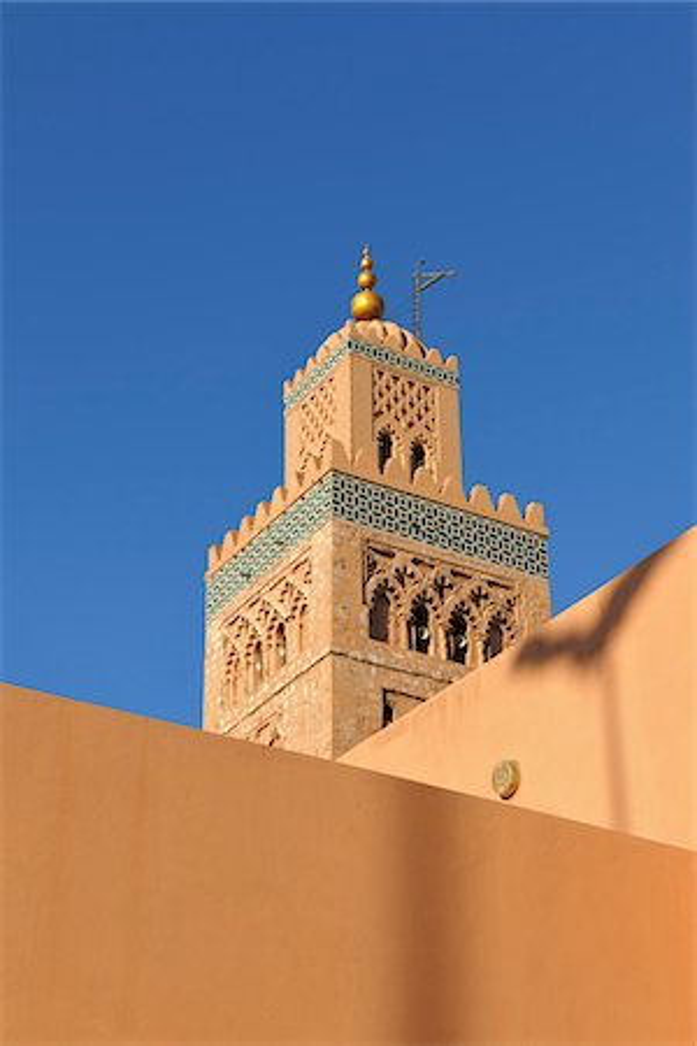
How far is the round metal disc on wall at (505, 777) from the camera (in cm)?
1501.6
